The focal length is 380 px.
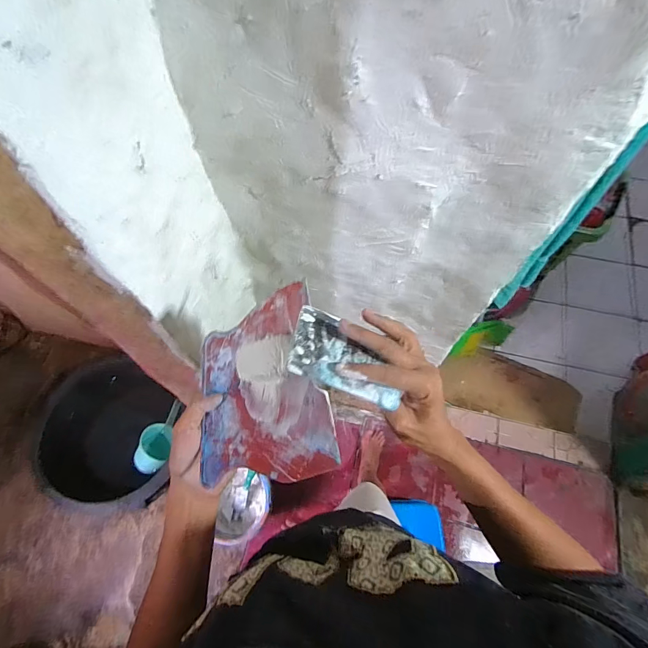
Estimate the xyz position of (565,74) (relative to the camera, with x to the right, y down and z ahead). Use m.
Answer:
(0.205, -0.213, 0.344)

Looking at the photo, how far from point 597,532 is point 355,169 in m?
1.642

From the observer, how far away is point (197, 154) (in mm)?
500

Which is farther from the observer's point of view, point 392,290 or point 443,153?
point 392,290

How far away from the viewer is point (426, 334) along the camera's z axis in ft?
2.722

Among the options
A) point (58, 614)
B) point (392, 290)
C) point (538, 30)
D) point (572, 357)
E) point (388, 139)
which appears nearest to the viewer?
point (538, 30)

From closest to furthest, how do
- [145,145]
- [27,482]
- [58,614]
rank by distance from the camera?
[145,145], [58,614], [27,482]

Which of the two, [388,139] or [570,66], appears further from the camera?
[388,139]

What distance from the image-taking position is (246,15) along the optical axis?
0.356 m

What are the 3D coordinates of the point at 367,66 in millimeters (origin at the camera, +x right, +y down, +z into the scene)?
(39, -245, 371)

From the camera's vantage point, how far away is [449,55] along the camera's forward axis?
1.149 feet

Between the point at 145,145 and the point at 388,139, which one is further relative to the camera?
the point at 388,139

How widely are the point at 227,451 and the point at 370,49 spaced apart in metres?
0.396

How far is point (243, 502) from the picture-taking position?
126.9cm

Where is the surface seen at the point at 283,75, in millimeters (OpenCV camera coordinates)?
(-44, -255, 394)

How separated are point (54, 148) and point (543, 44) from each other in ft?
1.303

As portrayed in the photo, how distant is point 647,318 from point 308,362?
2.163m

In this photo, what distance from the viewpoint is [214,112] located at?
1.449ft

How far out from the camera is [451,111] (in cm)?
39.3

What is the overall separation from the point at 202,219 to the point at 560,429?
167.4 centimetres

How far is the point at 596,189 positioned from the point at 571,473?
119.9cm

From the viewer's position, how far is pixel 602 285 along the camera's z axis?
6.303ft

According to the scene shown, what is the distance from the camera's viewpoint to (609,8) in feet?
0.978
